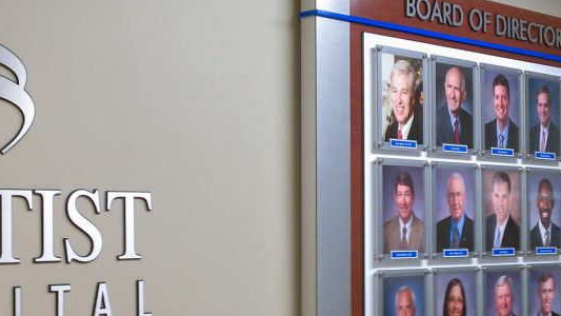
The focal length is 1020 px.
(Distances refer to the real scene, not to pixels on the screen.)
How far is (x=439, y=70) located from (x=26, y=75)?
6.35ft

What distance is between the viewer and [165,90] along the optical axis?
3396mm

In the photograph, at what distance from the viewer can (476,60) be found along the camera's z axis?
14.8ft

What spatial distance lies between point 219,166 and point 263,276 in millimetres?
448

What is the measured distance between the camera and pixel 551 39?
501 cm

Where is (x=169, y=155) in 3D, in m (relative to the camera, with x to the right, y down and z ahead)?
(-0.37, -0.01, 3.39)

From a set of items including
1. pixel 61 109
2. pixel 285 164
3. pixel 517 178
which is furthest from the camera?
pixel 517 178

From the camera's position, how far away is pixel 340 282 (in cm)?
384

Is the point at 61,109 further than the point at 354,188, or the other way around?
the point at 354,188

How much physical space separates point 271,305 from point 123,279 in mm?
693

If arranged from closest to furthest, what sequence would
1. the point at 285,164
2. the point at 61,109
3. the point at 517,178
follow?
the point at 61,109
the point at 285,164
the point at 517,178

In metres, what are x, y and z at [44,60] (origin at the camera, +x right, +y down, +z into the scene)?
(-0.71, -0.30, 3.05)

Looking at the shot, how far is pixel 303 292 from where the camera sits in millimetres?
3801

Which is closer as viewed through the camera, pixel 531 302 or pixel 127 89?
pixel 127 89

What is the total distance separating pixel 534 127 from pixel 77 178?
2.53m

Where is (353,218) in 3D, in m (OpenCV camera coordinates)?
(0.28, 0.23, 3.92)

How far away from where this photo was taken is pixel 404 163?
413cm

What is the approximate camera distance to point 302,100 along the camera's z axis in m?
3.83

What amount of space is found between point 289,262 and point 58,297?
3.44 ft

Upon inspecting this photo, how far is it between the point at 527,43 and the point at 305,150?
1.58 meters

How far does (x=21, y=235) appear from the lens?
295 cm

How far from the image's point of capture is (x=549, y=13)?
5153 millimetres
